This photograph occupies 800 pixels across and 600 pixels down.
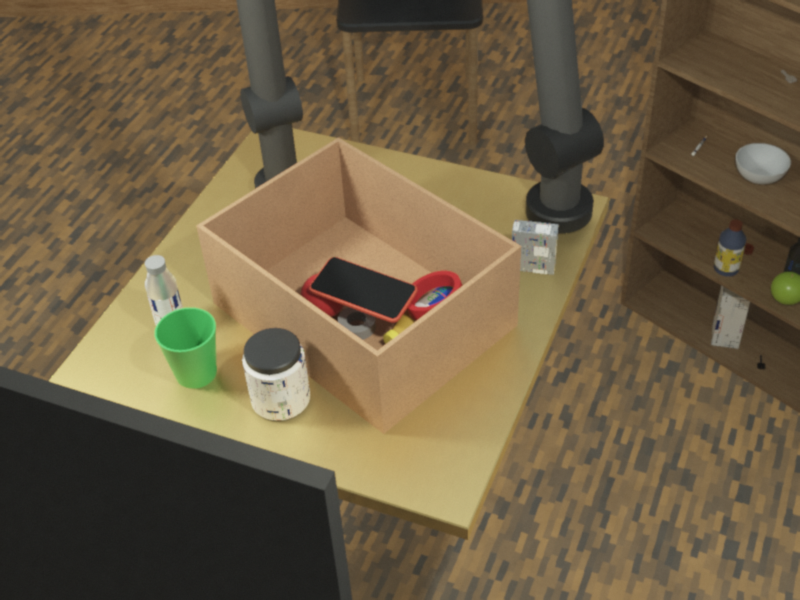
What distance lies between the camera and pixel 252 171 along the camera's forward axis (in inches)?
83.13

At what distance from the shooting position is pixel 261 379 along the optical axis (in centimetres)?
161.8

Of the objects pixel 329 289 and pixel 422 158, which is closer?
pixel 329 289

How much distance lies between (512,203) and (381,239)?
9.82 inches

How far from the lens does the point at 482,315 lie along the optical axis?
5.588ft

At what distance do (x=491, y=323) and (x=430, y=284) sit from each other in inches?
4.71

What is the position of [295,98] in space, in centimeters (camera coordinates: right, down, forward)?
(-17.5, -33.8, 190.3)

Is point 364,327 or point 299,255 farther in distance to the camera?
point 299,255

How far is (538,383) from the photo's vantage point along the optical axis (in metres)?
2.949

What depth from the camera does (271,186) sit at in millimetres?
1820

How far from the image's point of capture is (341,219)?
78.66 inches

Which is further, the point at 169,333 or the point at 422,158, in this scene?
the point at 422,158

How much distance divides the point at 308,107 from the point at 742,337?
5.471 feet

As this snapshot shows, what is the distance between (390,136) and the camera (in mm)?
3726

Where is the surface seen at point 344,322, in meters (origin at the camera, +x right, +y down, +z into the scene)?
(-0.088, 0.036, 1.795)

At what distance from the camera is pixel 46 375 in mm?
3039

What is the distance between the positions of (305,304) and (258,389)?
0.143 metres
